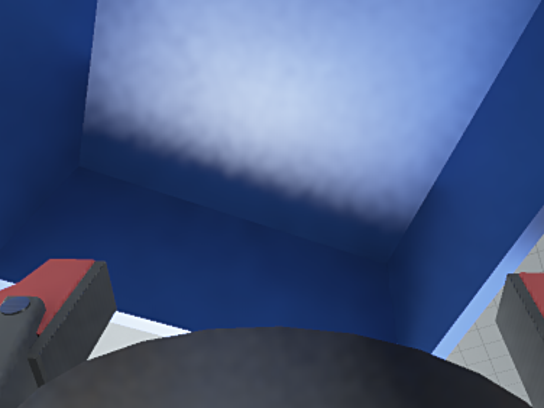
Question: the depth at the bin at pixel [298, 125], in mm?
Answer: 160 millimetres

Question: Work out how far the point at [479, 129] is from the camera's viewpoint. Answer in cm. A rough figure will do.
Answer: 14 centimetres

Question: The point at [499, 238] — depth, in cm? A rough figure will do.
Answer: 11 centimetres

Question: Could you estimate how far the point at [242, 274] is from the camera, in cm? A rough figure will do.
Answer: 16 centimetres

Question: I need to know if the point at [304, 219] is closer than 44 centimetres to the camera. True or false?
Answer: true

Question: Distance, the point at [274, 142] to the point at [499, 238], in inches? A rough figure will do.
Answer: 3 inches

